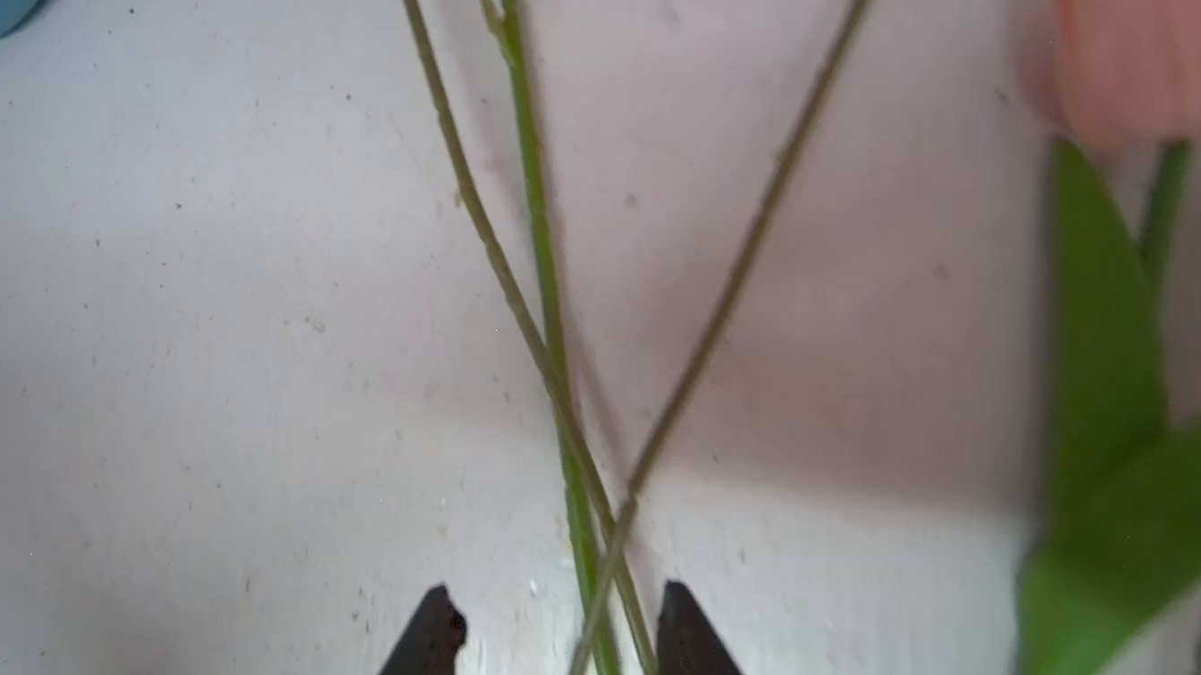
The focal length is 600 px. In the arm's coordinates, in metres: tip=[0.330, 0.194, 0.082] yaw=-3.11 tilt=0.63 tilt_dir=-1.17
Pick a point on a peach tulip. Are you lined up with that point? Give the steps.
Peach tulip: pixel (1180, 20)
Spot straight below the gripper: (619, 509)
Offset right in the picture ≈ 0.111 m
Offset up in the picture ≈ 0.099 m
Picture right, in the arm's axes = (cos(yaw), sin(yaw)) = (cos(-3.11), sin(-3.11)) = (-1.000, -0.032)
Picture up, in the arm's axes = (-sin(yaw), cos(yaw)) = (0.032, -1.000)
Move = offset right × picture right + offset up × picture up = 0.111 × (-1.000, -0.032) + 0.099 × (0.032, -1.000) = (-0.108, -0.103) m
New position = tip + move = (0.330, 0.194) + (-0.108, -0.103) = (0.222, 0.091) m
Distance to move = √((-0.108)² + (-0.103)²) = 0.149 m
Lined up (within 0.02 m)? 0.149 ≥ 0.02, so no
